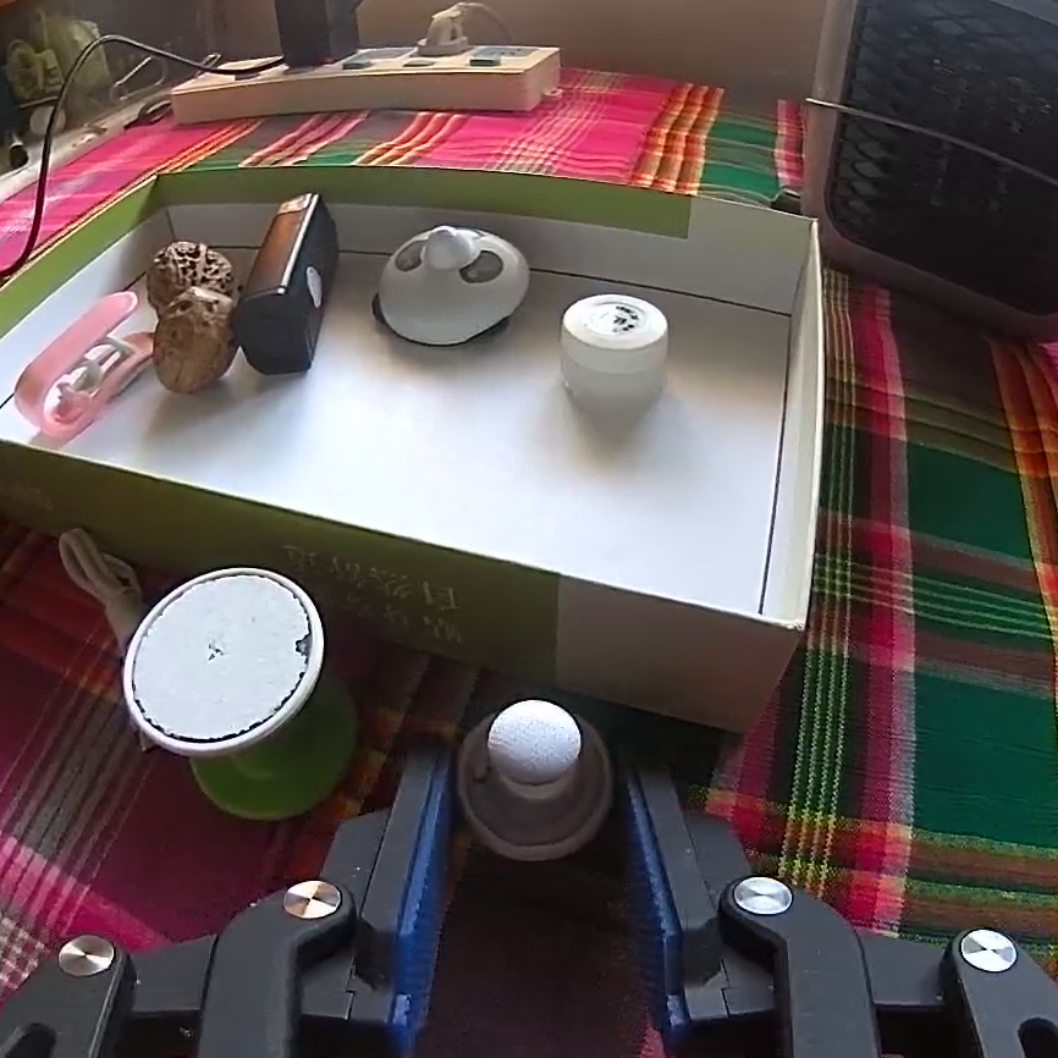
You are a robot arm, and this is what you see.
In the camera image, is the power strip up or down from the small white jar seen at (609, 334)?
Up.
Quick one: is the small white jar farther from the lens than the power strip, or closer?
Closer.
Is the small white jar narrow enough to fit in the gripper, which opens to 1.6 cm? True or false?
False.
